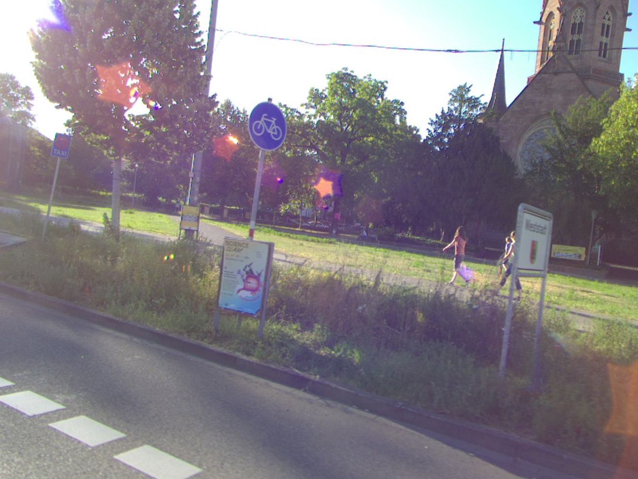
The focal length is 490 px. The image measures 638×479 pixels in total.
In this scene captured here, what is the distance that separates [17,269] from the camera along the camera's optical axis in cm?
903

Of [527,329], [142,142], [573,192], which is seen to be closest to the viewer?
[527,329]

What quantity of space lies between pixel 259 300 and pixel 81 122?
9.20 m

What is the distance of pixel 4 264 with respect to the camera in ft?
30.2

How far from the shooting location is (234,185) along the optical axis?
5641cm

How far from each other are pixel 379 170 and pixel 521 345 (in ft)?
148

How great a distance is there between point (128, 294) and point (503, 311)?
5508 mm

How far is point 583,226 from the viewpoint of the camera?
3760 centimetres

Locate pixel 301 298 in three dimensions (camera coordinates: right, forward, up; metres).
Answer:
(-0.27, 8.16, -0.94)

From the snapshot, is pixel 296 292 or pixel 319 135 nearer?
pixel 296 292

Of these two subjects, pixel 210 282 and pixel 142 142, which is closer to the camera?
pixel 210 282

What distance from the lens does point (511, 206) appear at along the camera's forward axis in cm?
4218

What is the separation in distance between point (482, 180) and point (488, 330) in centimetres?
3551

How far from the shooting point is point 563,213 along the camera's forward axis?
37.3 m

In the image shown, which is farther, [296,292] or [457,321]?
[296,292]

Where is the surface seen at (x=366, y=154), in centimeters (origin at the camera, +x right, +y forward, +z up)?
(496, 4981, 836)

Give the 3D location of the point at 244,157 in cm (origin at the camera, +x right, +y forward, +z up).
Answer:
(-823, 5640, 890)

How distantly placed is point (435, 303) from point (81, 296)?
5357mm

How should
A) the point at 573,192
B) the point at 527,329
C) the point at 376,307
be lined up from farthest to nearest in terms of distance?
the point at 573,192
the point at 376,307
the point at 527,329

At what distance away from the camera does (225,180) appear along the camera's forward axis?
57935 mm

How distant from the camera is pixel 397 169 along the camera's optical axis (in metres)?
47.5

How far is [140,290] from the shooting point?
7862 mm

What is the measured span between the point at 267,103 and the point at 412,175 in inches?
1498
